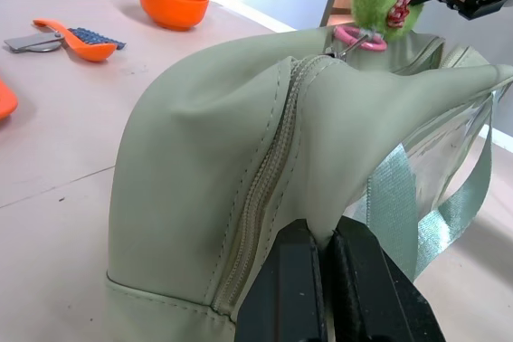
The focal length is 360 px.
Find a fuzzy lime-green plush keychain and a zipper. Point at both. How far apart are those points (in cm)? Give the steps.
Fuzzy lime-green plush keychain: pixel (372, 6), depth ≈ 16.2 cm
Zipper: pixel (237, 270), depth ≈ 12.0 cm
Offset across the image ≈ 12.7 cm
Depth offset = 16.2 - 12.0 = 4.2 cm
Total distance = √(offset across the image² + depth offset²) = √(12.7² + 4.2²) = 13.4 cm
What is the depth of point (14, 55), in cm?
35.5
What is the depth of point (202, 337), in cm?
13.1
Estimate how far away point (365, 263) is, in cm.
7.1
